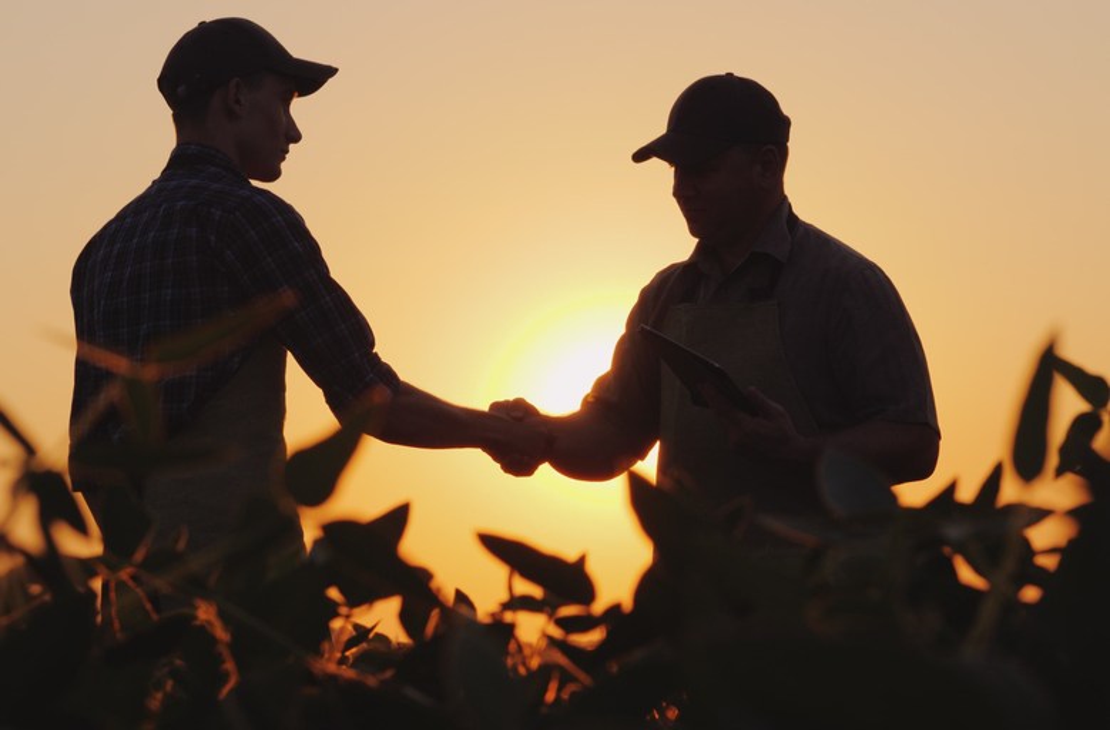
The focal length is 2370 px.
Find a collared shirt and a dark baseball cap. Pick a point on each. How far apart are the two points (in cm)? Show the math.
Collared shirt: pixel (814, 330), depth ≈ 401.2 cm
Dark baseball cap: pixel (231, 60), depth ≈ 395.4 cm
Offset across the image ≈ 107.9 cm
Depth offset = 401.2 − 395.4 = 5.8 cm
Distance = √(offset across the image² + depth offset²) = √(107.9² + 5.8²) = 108.1 cm
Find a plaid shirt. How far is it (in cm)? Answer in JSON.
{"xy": [213, 278], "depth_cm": 372.3}
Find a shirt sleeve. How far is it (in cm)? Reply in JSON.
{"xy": [317, 305], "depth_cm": 386.6}
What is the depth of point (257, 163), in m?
3.992
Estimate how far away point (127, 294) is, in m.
3.678
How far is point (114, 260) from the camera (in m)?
3.725
